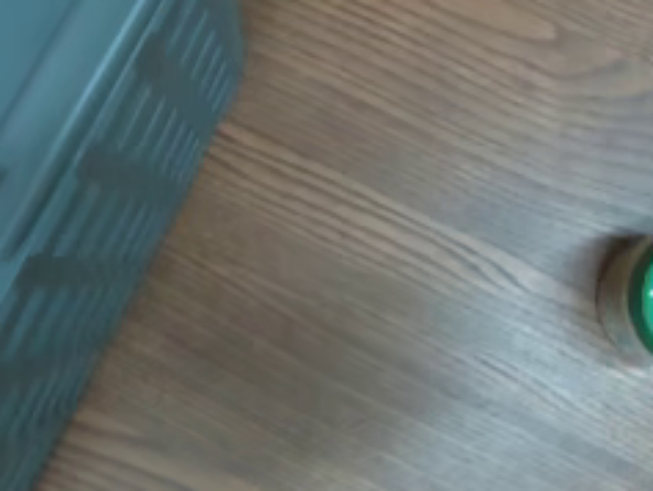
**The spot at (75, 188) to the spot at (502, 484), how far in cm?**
I get 27.9 cm.

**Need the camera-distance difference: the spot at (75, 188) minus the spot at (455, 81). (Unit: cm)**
Estimated -19.3 cm.

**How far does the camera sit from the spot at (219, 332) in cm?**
Approximately 47.3 cm.

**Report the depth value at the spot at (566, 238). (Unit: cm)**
46.1 cm or so.

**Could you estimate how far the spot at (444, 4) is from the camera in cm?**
Maybe 47.5 cm.

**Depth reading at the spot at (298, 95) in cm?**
The depth is 47.7 cm.

